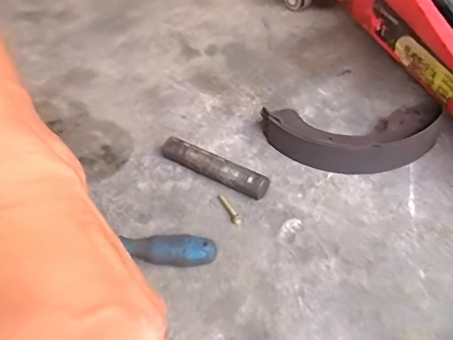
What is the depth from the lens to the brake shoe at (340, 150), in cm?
52.9
